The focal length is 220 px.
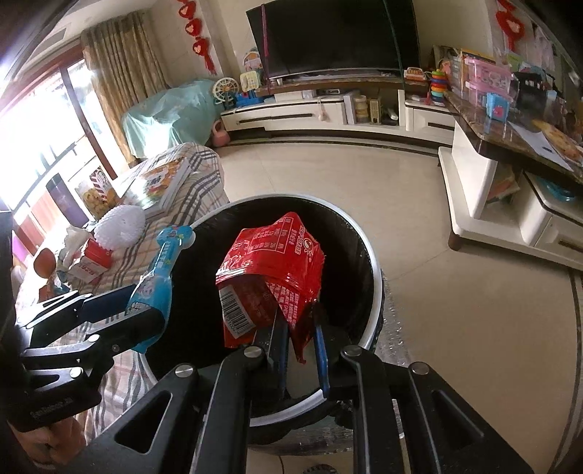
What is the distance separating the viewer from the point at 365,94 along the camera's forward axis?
119.0cm

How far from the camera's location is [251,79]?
1.43 m

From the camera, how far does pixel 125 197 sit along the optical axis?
34.5 centimetres

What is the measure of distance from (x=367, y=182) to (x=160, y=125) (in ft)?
5.51

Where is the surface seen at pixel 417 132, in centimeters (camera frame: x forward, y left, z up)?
(108.7, -74.1, 71.3)

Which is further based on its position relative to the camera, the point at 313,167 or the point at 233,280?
the point at 313,167

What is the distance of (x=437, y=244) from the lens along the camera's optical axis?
2.342 ft

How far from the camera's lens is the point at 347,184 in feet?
3.53

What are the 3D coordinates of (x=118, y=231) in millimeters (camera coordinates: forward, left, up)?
(228, 233, 25)

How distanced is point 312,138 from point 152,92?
2.00 meters

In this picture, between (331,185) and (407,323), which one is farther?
(331,185)

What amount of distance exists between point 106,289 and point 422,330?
2.348ft

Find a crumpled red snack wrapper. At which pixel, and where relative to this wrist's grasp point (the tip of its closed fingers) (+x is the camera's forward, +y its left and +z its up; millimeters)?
(277,266), offset (-24, 10, 29)

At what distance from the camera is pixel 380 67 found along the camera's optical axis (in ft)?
3.27

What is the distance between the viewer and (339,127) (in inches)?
52.54

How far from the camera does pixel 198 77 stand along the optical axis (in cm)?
165.3

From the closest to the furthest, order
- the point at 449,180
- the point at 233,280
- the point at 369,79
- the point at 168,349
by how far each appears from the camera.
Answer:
the point at 233,280
the point at 168,349
the point at 449,180
the point at 369,79

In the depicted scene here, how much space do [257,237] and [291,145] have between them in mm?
1603
